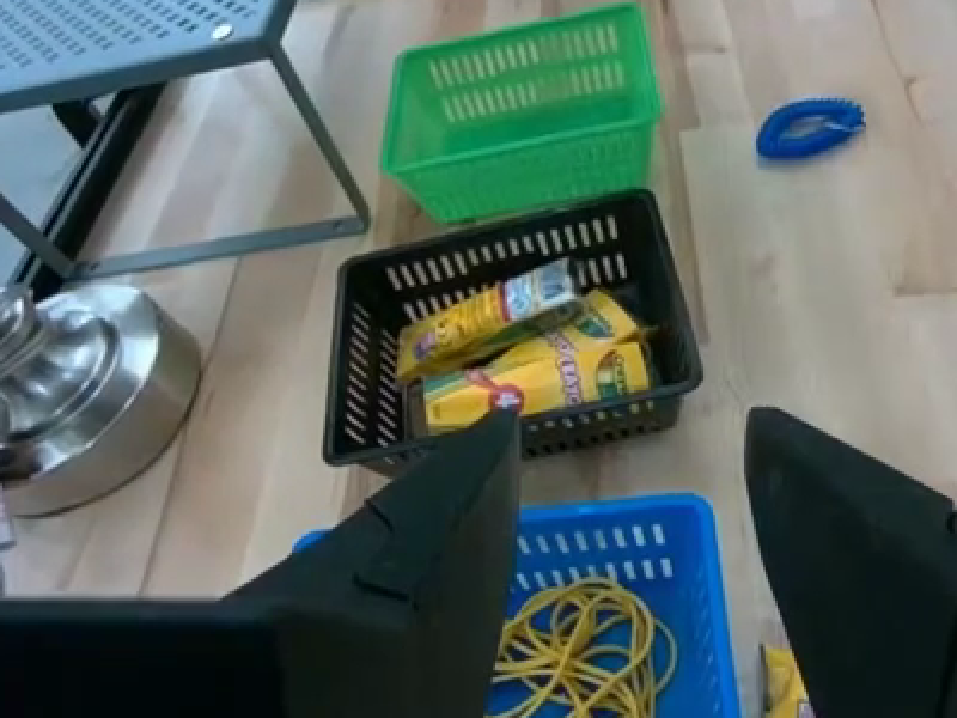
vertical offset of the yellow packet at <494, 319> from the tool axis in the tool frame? 7.5 cm down
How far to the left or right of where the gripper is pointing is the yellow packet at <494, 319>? 4.5 cm left
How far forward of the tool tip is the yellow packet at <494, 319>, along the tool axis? about 23.8 cm
